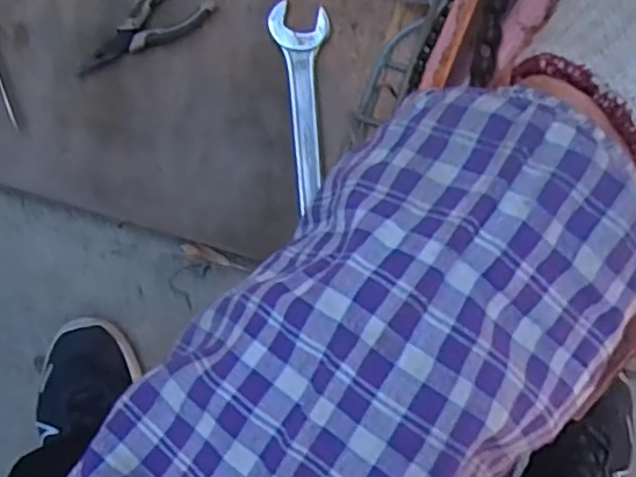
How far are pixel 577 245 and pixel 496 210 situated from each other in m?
0.02

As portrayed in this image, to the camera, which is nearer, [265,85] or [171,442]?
[171,442]

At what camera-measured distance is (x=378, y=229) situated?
171mm

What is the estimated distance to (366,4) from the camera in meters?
0.69

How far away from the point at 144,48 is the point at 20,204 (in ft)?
0.68

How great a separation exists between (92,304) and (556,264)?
59.2 centimetres

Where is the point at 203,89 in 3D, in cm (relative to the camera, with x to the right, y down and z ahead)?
(-11.9, -15.4, 67.4)

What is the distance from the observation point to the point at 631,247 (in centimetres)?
17.6

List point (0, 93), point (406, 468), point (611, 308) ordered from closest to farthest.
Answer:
point (406, 468)
point (611, 308)
point (0, 93)

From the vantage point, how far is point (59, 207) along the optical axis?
0.67 meters

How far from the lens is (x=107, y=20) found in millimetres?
657

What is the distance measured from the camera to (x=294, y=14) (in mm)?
681

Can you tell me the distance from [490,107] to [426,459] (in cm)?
9.2

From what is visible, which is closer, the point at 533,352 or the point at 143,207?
the point at 533,352

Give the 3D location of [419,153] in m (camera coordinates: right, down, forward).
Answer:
(0.027, -0.023, 0.184)

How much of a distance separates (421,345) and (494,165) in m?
0.05

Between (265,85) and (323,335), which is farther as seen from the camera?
(265,85)

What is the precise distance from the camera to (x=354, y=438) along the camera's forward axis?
0.16 m

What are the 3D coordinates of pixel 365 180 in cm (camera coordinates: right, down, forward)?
(1.3, -1.6, 18.5)

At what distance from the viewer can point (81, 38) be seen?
25.70 inches

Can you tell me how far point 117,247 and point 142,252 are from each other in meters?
0.03

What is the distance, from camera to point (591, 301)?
176mm

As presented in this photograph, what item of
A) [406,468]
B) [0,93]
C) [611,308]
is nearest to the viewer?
[406,468]
